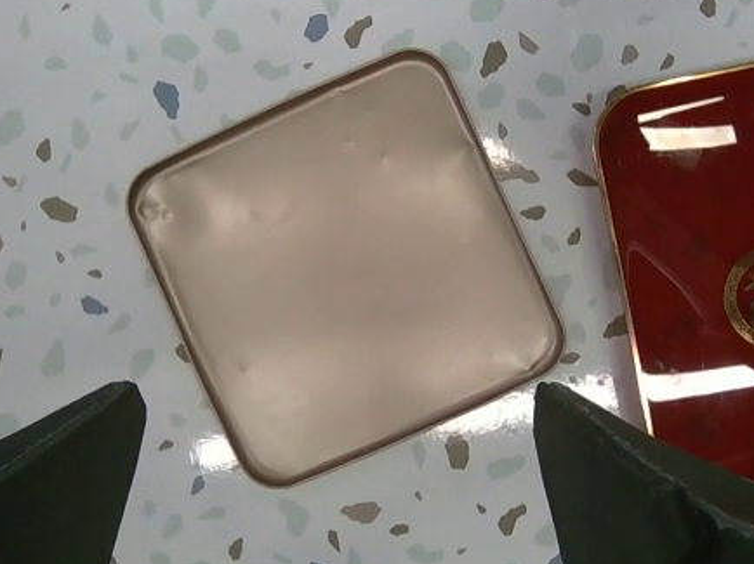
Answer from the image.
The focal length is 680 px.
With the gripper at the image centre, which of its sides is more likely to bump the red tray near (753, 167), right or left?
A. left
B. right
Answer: B.
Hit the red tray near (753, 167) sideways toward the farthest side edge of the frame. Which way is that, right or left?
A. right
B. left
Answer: B.
